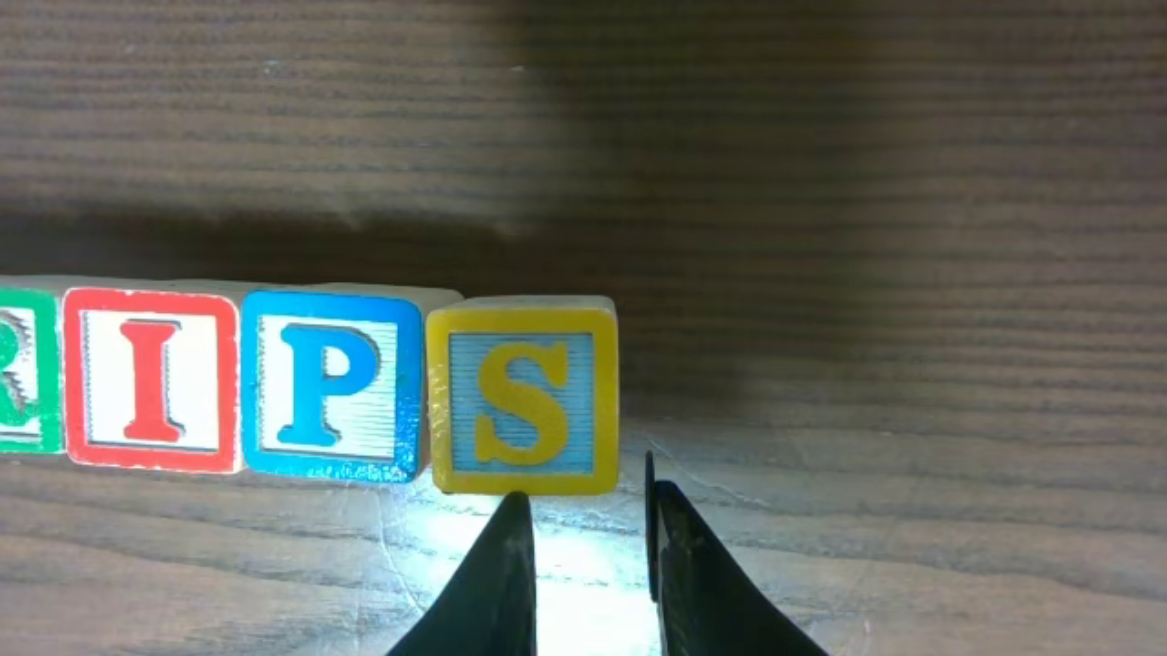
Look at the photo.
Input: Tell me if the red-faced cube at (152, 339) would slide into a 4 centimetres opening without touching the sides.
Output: yep
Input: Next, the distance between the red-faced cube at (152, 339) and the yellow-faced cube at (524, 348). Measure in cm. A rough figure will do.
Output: 6 centimetres
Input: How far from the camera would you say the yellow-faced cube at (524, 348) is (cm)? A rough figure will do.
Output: 9 centimetres
